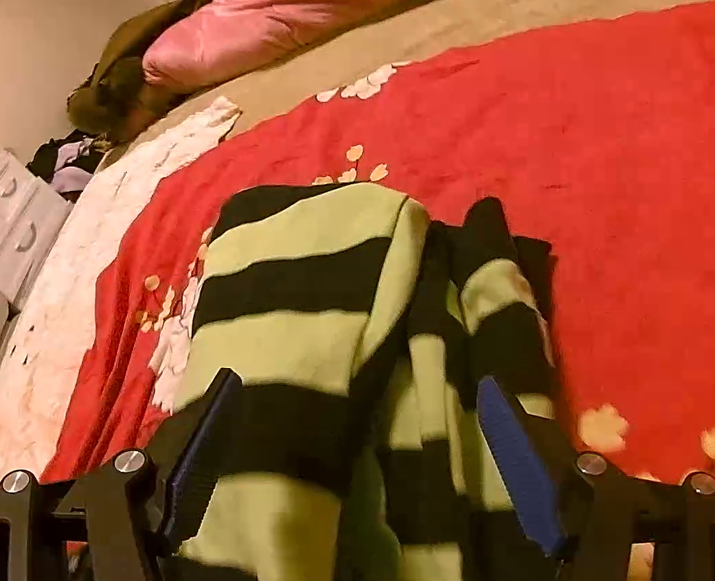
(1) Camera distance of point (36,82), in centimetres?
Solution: 166 centimetres
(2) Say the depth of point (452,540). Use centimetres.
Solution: 12 centimetres
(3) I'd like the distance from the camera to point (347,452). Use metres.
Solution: 0.15 metres
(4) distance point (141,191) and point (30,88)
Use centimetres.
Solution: 200 centimetres
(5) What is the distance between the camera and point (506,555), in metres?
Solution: 0.12 metres
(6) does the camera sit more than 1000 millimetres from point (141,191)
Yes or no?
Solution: no
